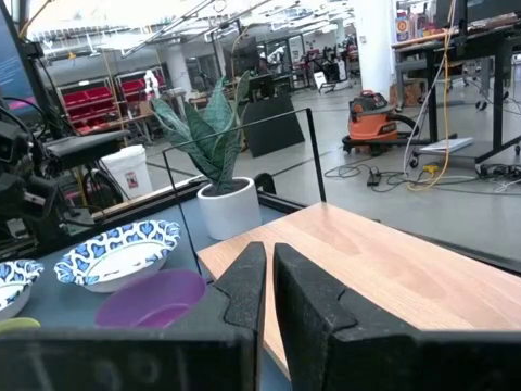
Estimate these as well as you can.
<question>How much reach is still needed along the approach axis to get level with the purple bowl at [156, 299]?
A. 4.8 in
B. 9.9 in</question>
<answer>B</answer>
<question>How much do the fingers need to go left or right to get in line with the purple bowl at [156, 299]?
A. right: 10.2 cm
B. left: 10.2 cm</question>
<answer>B</answer>
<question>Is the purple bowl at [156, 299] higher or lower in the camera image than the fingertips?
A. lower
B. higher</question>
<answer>A</answer>
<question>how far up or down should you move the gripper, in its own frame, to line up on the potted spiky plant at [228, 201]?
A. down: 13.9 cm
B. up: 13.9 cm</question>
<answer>A</answer>
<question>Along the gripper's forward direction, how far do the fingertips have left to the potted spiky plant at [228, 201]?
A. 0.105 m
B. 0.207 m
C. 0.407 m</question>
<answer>C</answer>
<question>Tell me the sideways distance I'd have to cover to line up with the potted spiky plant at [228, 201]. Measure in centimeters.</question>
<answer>Left: 2.0 cm.</answer>
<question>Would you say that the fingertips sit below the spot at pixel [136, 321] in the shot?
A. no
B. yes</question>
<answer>A</answer>
